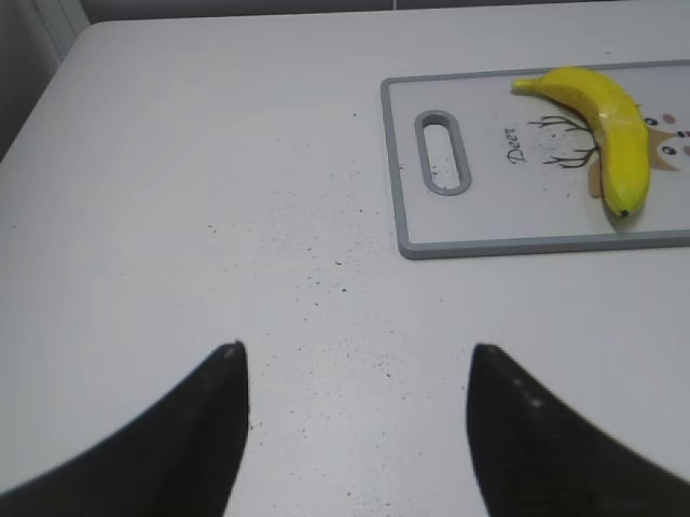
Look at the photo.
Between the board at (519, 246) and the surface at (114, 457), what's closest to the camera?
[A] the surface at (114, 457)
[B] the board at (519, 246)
A
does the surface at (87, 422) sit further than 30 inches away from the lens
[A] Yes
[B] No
B
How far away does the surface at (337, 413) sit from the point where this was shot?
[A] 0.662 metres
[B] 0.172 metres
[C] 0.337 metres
C
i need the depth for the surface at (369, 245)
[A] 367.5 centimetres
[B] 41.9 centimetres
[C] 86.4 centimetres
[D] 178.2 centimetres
B
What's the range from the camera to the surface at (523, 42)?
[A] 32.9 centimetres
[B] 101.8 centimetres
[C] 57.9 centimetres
C
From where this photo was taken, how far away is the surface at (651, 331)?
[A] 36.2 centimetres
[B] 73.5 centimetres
A
